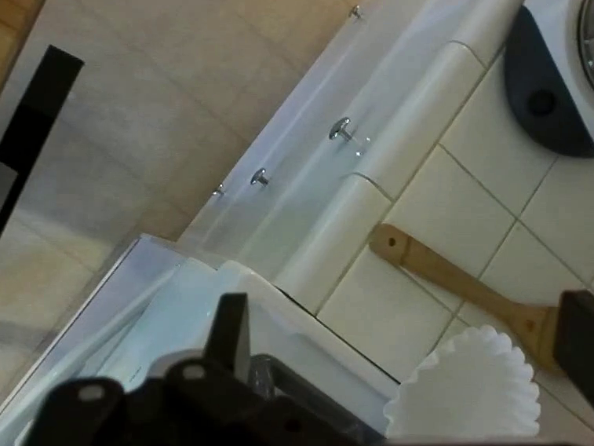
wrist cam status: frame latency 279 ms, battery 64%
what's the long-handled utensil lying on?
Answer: It's lying on a white tiled countertop.
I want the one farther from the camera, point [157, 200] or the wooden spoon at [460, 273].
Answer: Point [157, 200].
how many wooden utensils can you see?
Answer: There is one wooden utensil.
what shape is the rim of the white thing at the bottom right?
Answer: wavy, scalloped
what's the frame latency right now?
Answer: 279 ms
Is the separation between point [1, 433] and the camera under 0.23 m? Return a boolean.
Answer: False
